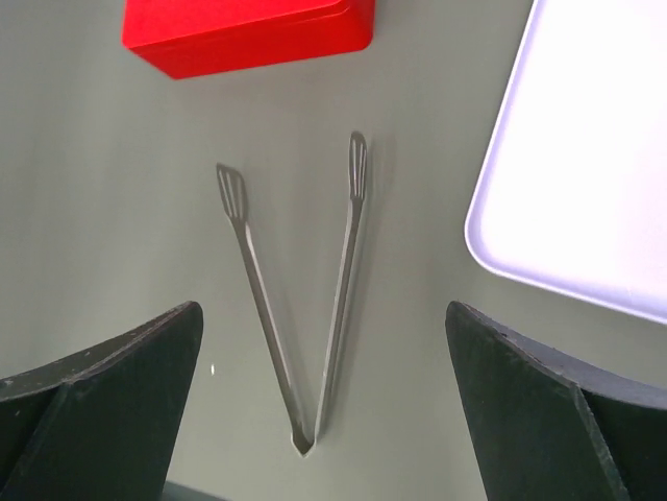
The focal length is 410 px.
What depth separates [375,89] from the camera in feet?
1.22

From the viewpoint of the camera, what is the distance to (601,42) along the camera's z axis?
11.86 inches

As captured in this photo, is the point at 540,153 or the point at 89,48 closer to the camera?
the point at 540,153

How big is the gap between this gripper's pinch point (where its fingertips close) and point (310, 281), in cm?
22.7

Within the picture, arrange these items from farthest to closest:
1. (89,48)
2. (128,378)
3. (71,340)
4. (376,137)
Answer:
(89,48) > (71,340) > (376,137) > (128,378)

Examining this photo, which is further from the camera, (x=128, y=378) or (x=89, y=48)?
(x=89, y=48)

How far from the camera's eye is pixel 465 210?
0.33 m

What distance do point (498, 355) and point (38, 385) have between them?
10.1 cm

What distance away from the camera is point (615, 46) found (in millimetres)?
298

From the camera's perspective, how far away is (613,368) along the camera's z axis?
27.9 cm

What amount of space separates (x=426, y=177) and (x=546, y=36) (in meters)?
0.14

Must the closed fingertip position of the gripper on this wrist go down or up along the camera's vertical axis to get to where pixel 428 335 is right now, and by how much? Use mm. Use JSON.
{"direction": "down", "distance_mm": 45}

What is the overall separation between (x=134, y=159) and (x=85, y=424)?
0.47 metres

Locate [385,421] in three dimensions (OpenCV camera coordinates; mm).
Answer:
(43, 137, 335)

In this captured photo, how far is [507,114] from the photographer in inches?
12.60

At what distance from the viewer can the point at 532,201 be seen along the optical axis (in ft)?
1.01

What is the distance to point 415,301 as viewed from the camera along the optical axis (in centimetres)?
33.6

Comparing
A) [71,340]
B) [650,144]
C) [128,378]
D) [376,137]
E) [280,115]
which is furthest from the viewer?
[71,340]

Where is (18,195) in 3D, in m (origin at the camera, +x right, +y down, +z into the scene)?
(-0.442, -0.082, 0.566)

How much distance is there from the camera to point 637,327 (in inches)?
10.87

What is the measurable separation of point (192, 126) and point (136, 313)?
0.22 m

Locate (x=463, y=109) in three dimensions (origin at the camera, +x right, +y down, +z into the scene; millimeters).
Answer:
(108, -120, 338)

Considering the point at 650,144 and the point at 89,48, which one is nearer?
the point at 650,144

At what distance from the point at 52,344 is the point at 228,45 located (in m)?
0.42

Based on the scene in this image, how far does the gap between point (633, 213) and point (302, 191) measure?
0.26 metres

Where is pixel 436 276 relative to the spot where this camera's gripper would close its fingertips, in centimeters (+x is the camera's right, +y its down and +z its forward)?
(8.7, -0.2, 18.3)

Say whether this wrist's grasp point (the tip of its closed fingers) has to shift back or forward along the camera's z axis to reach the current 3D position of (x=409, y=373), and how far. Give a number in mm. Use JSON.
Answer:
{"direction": "forward", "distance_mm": 183}
